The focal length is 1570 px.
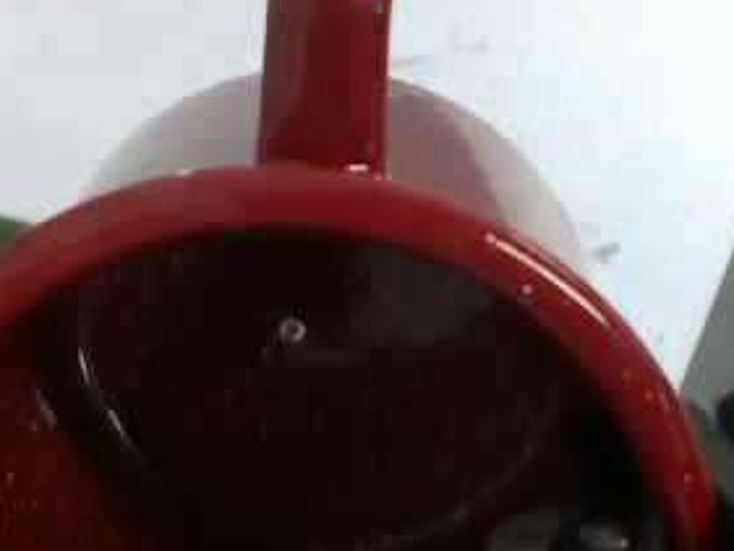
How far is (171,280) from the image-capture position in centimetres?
22.4

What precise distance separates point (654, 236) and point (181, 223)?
0.423 m

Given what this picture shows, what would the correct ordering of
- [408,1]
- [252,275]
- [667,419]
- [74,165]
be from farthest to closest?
[408,1], [74,165], [252,275], [667,419]

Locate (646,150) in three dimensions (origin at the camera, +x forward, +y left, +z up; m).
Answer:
(0.575, -0.102, 0.046)

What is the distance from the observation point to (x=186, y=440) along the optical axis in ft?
0.764

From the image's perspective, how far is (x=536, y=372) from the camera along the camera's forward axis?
222 mm

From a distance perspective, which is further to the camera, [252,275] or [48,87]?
[48,87]

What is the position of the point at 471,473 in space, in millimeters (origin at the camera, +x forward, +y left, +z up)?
(233, -15, -29)

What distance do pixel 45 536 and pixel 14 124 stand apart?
0.304 metres

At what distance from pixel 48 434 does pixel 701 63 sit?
437 mm

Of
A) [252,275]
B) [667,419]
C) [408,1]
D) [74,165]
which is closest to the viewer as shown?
[667,419]

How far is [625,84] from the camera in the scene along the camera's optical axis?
58.7 centimetres

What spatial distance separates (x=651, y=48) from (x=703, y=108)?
0.031 m

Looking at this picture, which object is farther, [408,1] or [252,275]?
[408,1]

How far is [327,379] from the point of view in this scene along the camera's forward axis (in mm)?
232

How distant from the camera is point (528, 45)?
580 millimetres

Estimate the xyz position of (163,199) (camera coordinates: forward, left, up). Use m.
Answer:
(0.152, 0.020, 0.007)

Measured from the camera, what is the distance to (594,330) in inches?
6.14

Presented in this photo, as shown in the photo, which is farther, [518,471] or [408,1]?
[408,1]

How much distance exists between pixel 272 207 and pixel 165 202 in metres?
0.010

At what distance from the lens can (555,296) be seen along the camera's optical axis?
154 millimetres

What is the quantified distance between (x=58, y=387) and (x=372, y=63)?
8.1cm

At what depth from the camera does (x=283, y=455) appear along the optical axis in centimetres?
23.5
